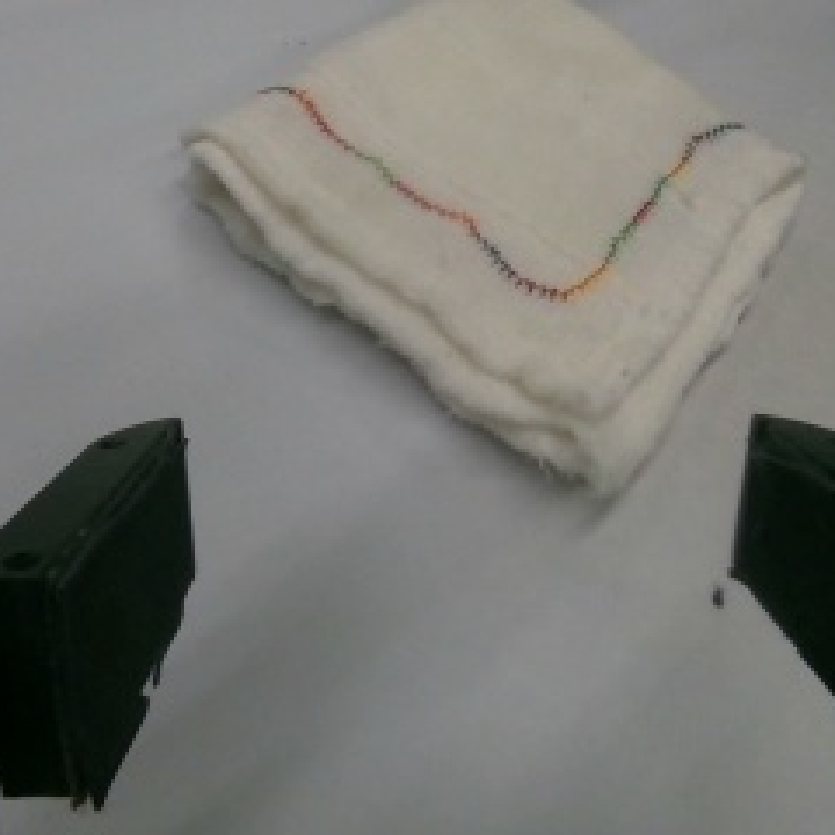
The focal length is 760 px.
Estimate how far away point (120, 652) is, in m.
0.075
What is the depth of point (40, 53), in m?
0.222
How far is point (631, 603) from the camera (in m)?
0.155
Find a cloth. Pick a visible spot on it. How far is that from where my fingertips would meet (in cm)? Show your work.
Where the fingertips would meet: at (448, 468), depth ≈ 11.4 cm
Cloth: at (488, 182), depth ≈ 19.7 cm
Forward = object depth − fingertip depth = 19.7 − 11.4 = 8.3 cm
Right of the fingertips ≈ 1.8 cm
Down from the fingertips ≈ -6.9 cm
Straight-line distance = √(forward² + right² + down²) = √(8.3² + 1.8² + (-6.9)²) = 10.9 cm
